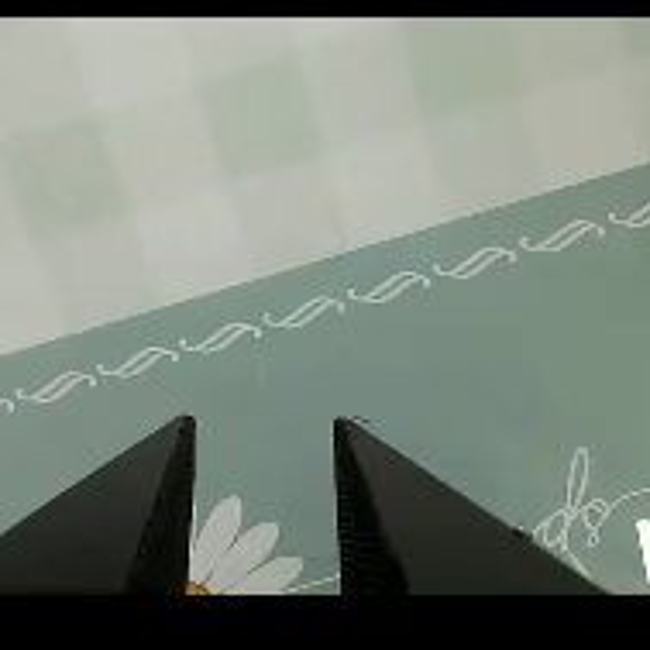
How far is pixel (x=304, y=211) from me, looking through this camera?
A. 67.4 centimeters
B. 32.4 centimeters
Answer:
B
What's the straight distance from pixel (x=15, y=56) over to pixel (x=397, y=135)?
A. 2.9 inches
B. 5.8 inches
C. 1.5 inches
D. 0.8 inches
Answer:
B
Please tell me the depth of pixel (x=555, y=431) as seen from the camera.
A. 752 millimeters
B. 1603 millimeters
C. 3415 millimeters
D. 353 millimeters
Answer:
D
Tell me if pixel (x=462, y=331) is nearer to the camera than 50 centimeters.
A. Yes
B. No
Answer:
A
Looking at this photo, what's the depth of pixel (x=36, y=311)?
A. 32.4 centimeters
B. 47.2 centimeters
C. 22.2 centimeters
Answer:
A
